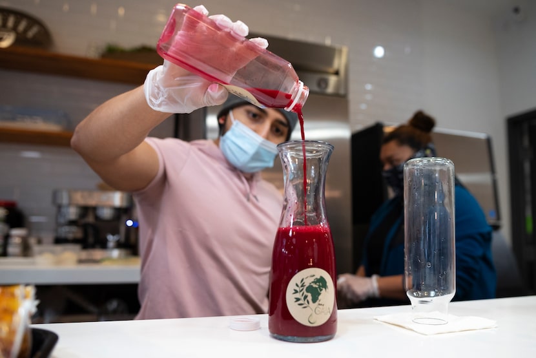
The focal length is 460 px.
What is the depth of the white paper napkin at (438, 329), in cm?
72.8
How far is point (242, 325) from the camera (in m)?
0.68
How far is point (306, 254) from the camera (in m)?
0.62
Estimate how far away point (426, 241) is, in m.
0.74
